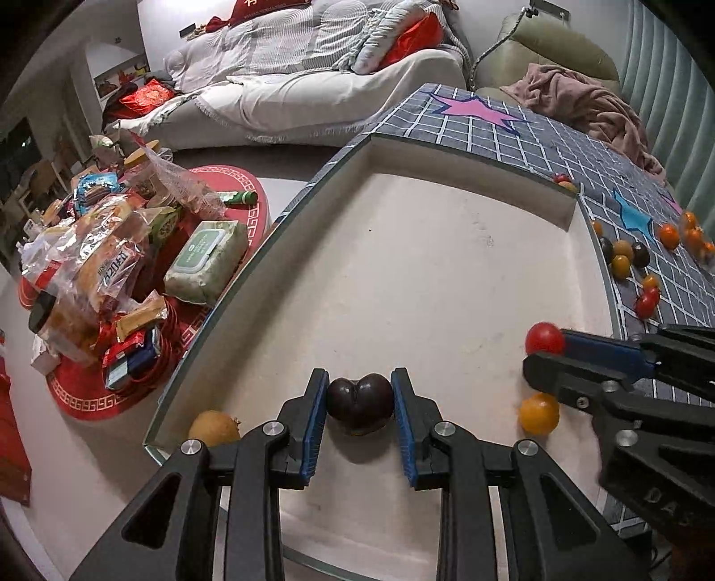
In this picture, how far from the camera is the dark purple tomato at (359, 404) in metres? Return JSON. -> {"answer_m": 0.104}
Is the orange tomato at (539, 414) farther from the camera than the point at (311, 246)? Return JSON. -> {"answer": false}
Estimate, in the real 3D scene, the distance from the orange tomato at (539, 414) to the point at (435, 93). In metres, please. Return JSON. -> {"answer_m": 0.595}
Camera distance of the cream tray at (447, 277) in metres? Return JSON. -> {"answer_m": 0.167}
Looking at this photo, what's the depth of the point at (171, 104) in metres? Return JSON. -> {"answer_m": 1.145}
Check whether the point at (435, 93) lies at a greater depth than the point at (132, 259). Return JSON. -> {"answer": true}
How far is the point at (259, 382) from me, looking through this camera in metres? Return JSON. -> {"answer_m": 0.132}
